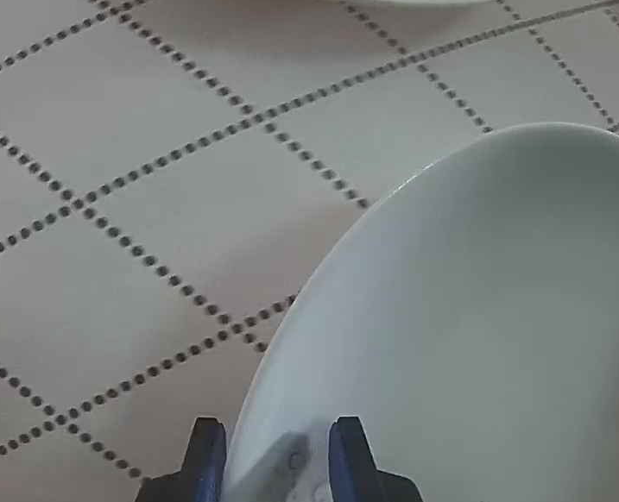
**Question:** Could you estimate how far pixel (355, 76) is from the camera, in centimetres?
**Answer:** 18.6 centimetres.

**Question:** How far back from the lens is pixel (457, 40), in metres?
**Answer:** 0.199 metres.

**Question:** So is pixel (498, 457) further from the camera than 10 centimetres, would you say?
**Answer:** Yes.

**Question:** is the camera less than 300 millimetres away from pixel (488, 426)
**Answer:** Yes.

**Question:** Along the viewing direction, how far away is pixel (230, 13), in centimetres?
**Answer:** 17.5 centimetres.

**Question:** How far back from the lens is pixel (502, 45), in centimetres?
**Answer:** 20.5 centimetres.

